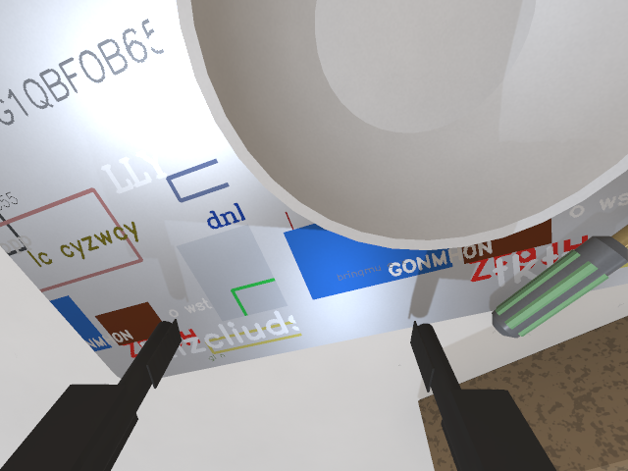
The surface at (x=411, y=147) and the surface at (x=417, y=444) differ in depth, and the closer of them is the surface at (x=411, y=147).
Of the surface at (x=6, y=162) and the bowl located at (x=418, y=109), nearest the camera position is the bowl located at (x=418, y=109).
As for the surface at (x=213, y=418) and the surface at (x=473, y=370), the farther away is the surface at (x=213, y=418).
The surface at (x=111, y=161) has a depth from the camera of 11.0 cm.
Along the camera's viewing axis, the surface at (x=94, y=128) is 10.5 cm out.
The surface at (x=6, y=162) lies at a distance from the surface at (x=213, y=418) of about 15.5 cm.
Taking depth into account, the bowl located at (x=418, y=109) and the surface at (x=473, y=370) are 12.1 cm apart.
